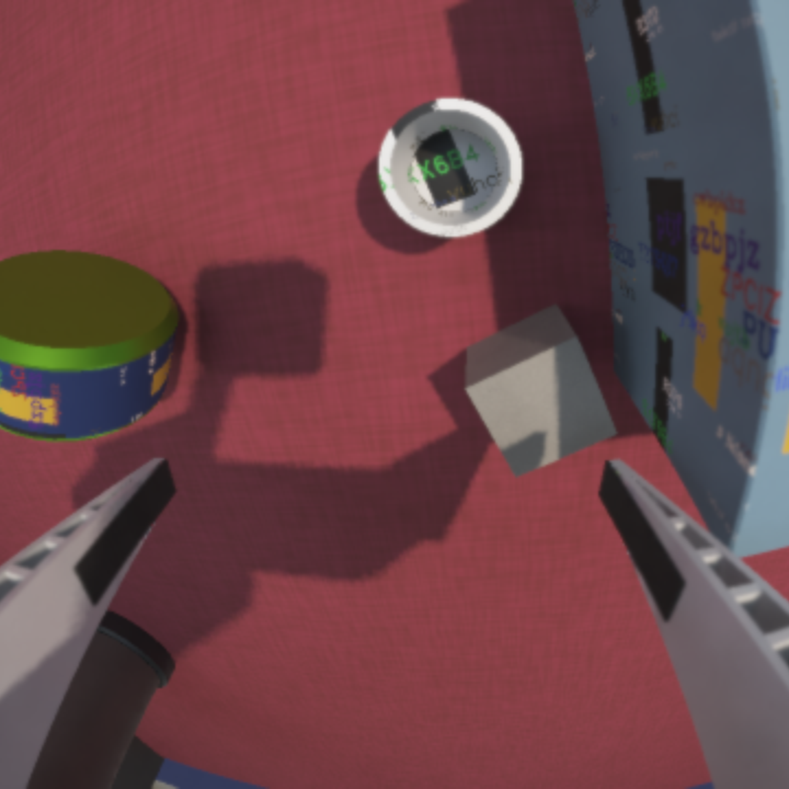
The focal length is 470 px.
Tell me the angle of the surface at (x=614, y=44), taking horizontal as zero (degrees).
90°
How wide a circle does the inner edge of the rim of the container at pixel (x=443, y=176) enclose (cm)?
3.1 cm
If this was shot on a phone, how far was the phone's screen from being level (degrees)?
27°
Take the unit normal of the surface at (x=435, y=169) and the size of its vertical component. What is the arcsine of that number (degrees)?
90°
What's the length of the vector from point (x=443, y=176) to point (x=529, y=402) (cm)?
7.7 cm
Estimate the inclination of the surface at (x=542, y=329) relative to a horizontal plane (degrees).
90°
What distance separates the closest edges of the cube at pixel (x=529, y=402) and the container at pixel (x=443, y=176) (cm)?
3.8 cm
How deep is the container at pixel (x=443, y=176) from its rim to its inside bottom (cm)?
3.2 cm
